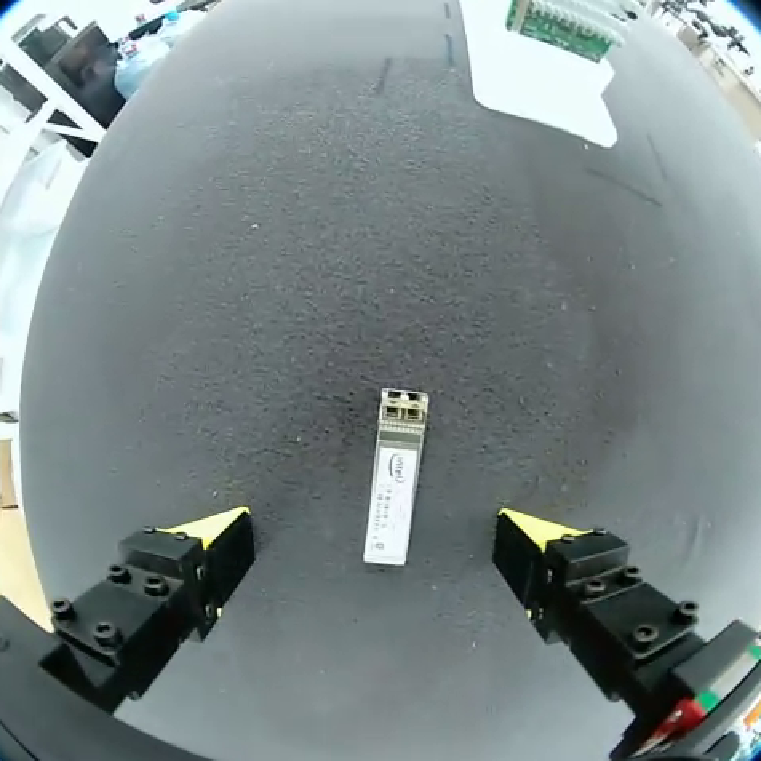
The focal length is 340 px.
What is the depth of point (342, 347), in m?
0.109
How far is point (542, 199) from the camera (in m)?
0.109
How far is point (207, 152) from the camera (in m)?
0.114
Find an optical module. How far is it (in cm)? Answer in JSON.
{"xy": [392, 477], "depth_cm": 10.0}
